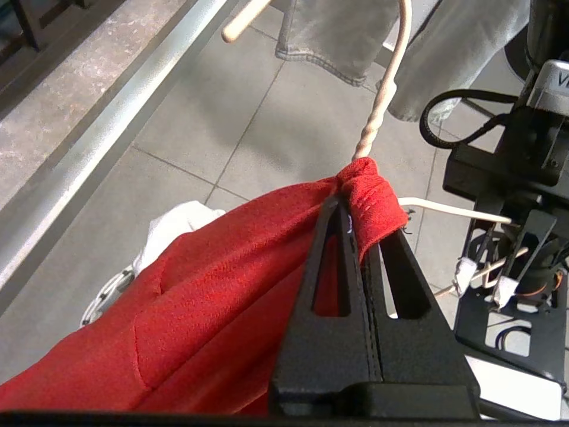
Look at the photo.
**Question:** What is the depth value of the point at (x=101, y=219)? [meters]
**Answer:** 1.10 m

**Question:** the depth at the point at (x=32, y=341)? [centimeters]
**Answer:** 91 cm

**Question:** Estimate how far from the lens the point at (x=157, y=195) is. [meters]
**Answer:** 1.18 m

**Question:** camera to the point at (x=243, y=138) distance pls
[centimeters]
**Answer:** 132 cm

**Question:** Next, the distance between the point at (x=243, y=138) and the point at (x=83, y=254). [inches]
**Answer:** 24 in

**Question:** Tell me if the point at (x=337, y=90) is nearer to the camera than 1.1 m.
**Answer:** no

